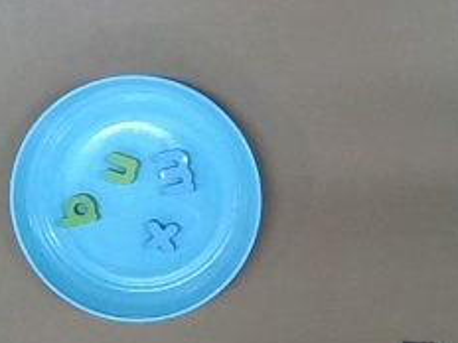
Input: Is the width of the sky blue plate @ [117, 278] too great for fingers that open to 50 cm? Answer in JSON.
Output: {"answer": false}
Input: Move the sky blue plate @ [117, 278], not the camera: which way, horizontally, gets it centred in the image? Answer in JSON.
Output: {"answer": "right"}
